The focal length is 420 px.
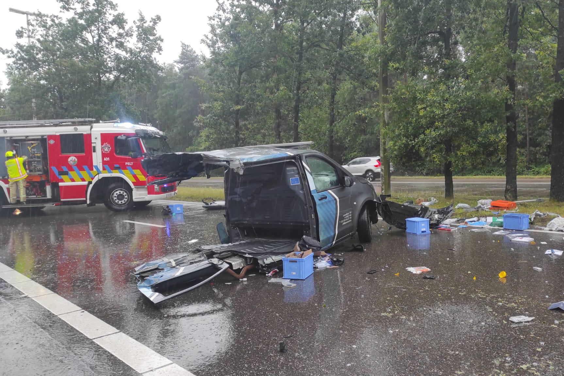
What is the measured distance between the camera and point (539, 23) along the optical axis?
1219 cm

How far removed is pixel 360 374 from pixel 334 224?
3.56 meters

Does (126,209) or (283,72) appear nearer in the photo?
(126,209)

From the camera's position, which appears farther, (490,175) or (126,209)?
(490,175)

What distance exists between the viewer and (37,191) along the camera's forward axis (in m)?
13.6

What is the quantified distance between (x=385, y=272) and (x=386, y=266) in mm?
312

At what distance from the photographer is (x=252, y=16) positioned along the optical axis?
19.4 m

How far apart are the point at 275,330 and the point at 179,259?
2.34 m

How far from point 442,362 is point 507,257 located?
373 centimetres

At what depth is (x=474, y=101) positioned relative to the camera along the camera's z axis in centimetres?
1159

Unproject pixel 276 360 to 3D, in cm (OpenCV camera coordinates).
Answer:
(-5, 137, 332)

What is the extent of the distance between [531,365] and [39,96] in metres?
30.3

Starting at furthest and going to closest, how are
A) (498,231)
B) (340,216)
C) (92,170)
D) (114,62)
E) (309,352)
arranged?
(114,62) → (92,170) → (498,231) → (340,216) → (309,352)

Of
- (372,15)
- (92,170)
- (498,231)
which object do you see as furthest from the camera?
(372,15)

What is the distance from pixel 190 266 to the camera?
523 centimetres

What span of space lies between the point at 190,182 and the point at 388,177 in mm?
20745

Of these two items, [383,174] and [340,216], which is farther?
[383,174]

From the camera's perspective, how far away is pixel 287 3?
18.7 meters

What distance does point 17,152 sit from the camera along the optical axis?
44.6 feet

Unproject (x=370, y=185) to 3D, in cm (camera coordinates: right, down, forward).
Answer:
(169, -4, 796)

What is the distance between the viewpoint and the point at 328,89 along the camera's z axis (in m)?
21.6

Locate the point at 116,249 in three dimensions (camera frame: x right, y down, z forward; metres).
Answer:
(-3.14, 1.17, 7.93)

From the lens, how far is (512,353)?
3.28m
